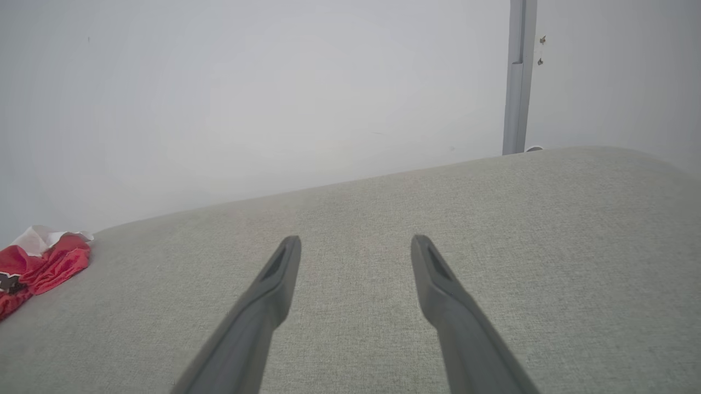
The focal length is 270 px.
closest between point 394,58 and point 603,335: Point 603,335
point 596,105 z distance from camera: 53.8 centimetres
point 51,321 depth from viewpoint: 33.0 centimetres
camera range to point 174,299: 30.0 centimetres
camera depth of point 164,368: 23.6 centimetres
